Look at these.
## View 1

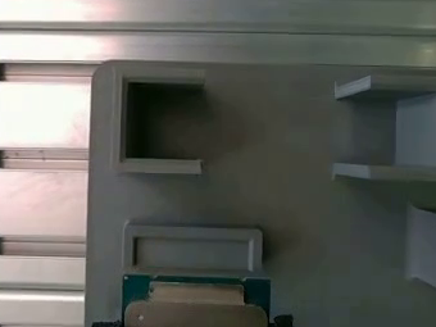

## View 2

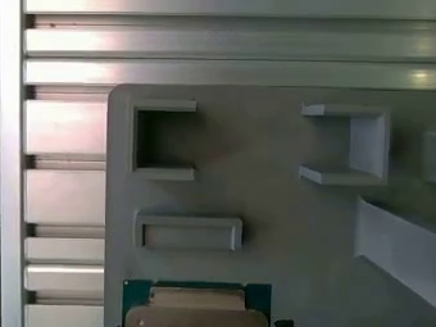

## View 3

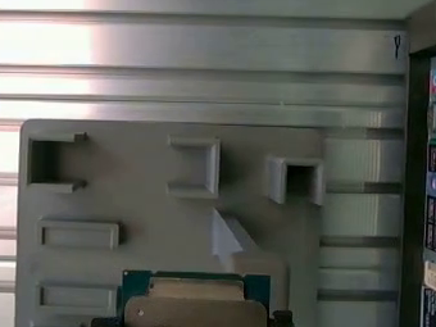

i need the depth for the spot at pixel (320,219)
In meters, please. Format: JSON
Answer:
{"estimate_m": 0.384}
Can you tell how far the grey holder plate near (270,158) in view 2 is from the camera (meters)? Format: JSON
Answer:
{"estimate_m": 0.289}
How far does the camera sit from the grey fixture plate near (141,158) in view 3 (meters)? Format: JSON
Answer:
{"estimate_m": 0.363}
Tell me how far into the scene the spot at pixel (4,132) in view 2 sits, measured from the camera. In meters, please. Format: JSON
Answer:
{"estimate_m": 0.280}
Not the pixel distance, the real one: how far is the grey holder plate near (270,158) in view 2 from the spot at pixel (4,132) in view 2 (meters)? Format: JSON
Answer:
{"estimate_m": 0.151}
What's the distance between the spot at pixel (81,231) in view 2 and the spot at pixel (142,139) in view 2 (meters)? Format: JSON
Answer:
{"estimate_m": 0.071}
